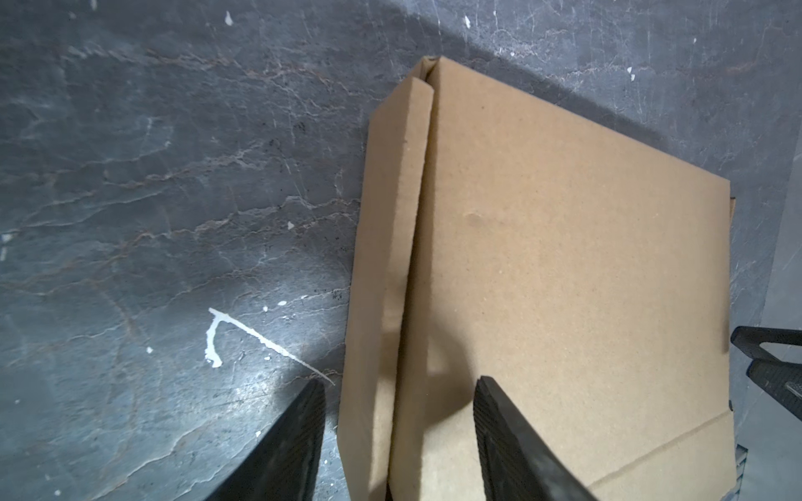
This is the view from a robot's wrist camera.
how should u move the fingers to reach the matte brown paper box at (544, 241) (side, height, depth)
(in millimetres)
The fingertips need to go 62 millimetres right, 33 millimetres up and 43 millimetres forward.

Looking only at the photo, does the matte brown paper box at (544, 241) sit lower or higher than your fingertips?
In the photo, the matte brown paper box at (544, 241) appears higher than the fingertips.

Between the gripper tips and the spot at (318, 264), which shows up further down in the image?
The gripper tips are further down in the image.

